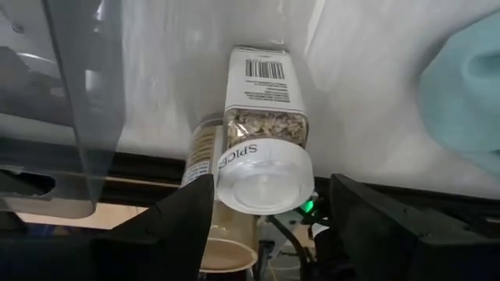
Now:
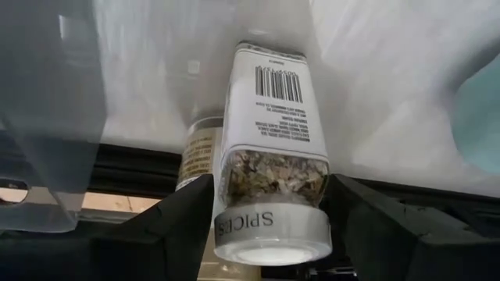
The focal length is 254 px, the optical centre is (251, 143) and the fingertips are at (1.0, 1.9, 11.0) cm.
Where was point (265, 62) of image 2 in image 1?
[254, 56]
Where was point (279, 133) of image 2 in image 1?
[264, 98]
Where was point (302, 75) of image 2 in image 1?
[285, 63]
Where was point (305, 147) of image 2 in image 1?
[285, 105]
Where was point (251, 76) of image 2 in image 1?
[242, 65]
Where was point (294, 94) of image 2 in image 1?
[277, 74]
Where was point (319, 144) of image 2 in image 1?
[297, 104]
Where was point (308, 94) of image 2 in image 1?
[290, 74]
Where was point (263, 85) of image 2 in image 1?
[252, 70]
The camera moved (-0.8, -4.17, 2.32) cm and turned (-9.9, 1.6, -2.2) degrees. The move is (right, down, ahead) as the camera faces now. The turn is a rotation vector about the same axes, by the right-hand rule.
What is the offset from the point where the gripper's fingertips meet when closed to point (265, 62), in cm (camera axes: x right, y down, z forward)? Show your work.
In image 1: (254, 56)
Lens distortion: small
Corrected for the turn = (254, 56) rotated by (9.9, -1.6, 2.2) degrees = (251, 3)
Parallax in y = 3 - 62 = -59 px
Pixels from centre = 3 - 143 = -140 px
Depth = (focal length * move down - pixels from centre * move ahead) / parallax = (254 * (-4.17) - (-140) * 2.32) / (-59) = (-1059.18 - (-324.8)) / (-59) = -734.38 / (-59) = 12.4 cm
Right of the camera = (x - centre x) * depth / focal length = (265 - 251) * 12.4 / 254 = 0.7 cm
Down from the camera = (y - centre y) * depth / focal length = (62 - 143) * 12.4 / 254 = -4.0 cm
Offset = (right, down, depth) - fingertips = (0.7, -4.0, 12.4) - (1.0, 1.9, 11.0) = (-0.3, -5.9, 1.4) cm
Between the fingers? no
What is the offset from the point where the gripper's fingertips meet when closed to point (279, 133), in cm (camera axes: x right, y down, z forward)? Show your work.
In image 1: (264, 98)
Lens distortion: small
Corrected for the turn = (264, 98) rotated by (9.9, -1.6, 2.2) degrees = (260, 51)
Parallax in y = 51 - 133 = -82 px
Pixels from centre = 51 - 143 = -92 px
Depth = (focal length * move down - pixels from centre * move ahead) / parallax = (254 * (-4.17) - (-92) * 2.32) / (-82) = (-1059.18 - (-213.44)) / (-82) = -845.74 / (-82) = 10.3 cm
Right of the camera = (x - centre x) * depth / focal length = (279 - 251) * 10.3 / 254 = 1.1 cm
Down from the camera = (y - centre y) * depth / focal length = (133 - 143) * 10.3 / 254 = -0.4 cm
Offset = (right, down, depth) - fingertips = (1.1, -0.4, 10.3) - (1.0, 1.9, 11.0) = (0.1, -2.3, -0.7) cm
Between the fingers? no
